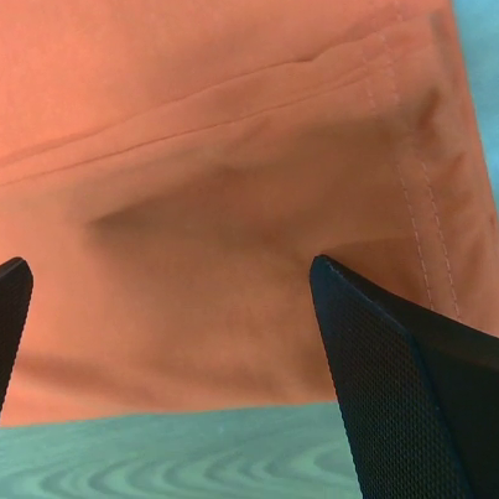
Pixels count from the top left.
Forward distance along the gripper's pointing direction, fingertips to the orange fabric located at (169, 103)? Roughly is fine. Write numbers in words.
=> four centimetres
